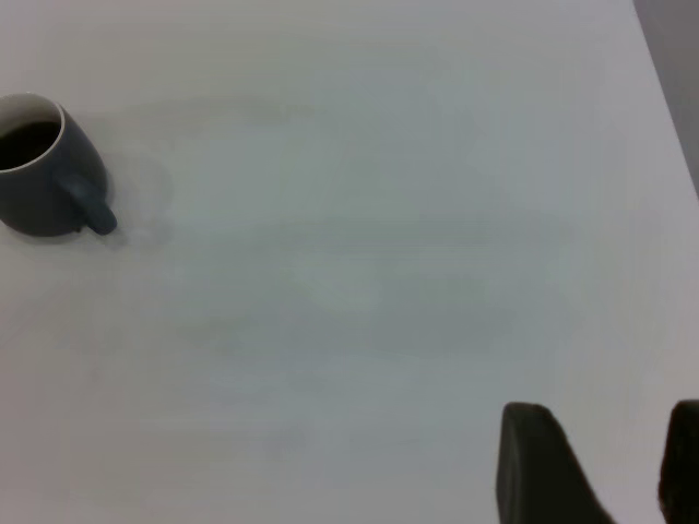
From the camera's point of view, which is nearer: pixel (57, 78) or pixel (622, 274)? pixel (622, 274)
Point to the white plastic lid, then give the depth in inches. no white plastic lid in this image
